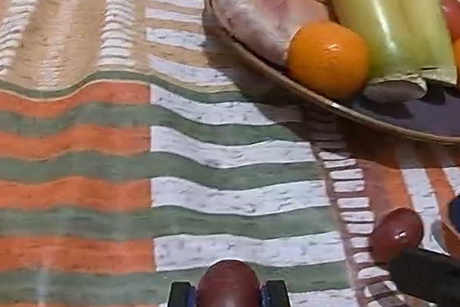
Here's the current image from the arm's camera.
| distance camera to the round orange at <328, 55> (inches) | 7 |
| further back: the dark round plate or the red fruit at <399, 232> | dark round plate |
